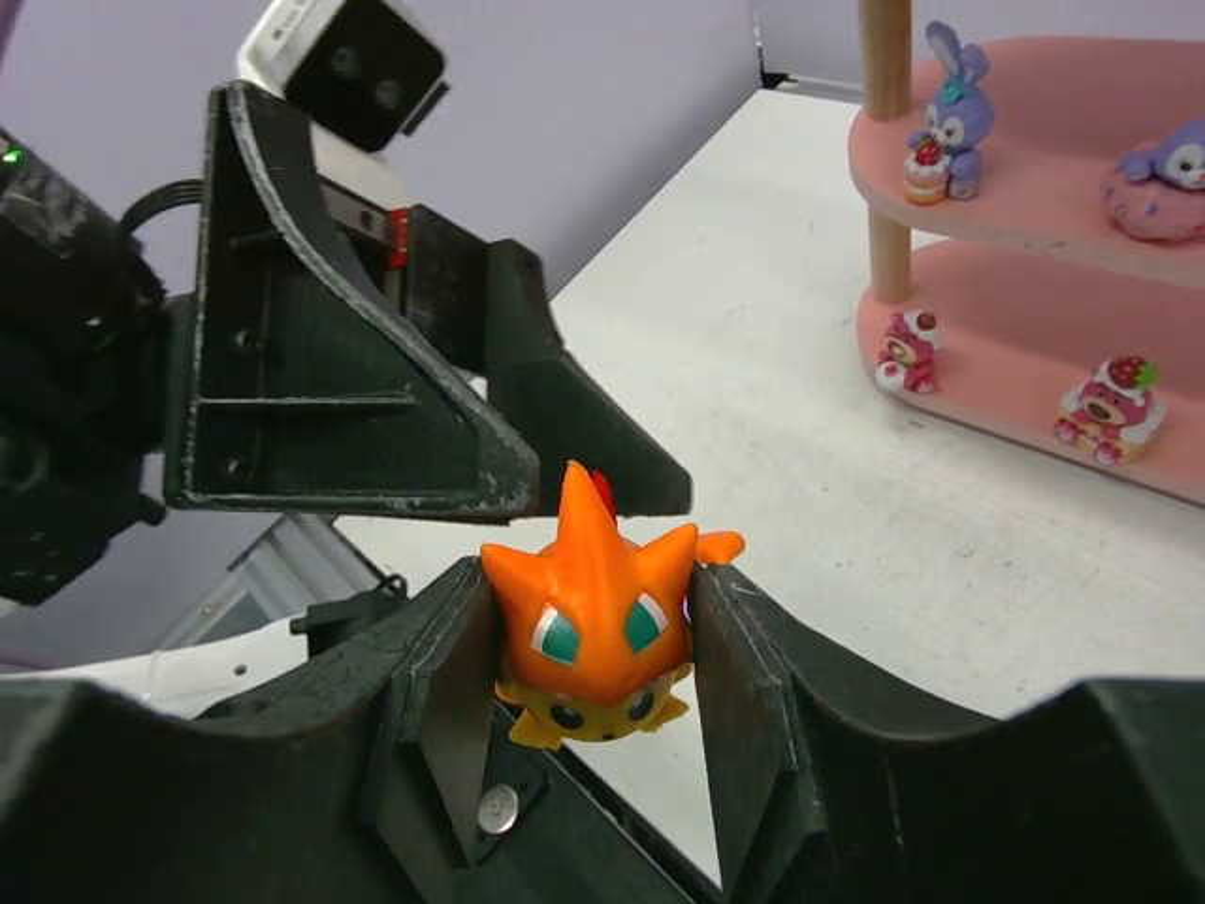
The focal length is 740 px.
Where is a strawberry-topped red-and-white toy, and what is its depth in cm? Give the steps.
Position in the image: (1115, 415)
Edges: (1081, 446), (1157, 370)
Size in pixels = sqrt((1157 - 1081)^2 + (446 - 370)^2) = 107 px
Actual size ≈ 6.5 cm
Depth = focal length * actual size / size in pixels = 740 * 6.5 / 107 = 45.0 cm
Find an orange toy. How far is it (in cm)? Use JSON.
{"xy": [595, 658], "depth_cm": 12.2}
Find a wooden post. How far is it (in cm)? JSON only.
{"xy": [893, 80], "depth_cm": 45.6}
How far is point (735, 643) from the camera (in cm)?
10.0
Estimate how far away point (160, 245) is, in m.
0.545
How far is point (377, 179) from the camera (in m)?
0.236
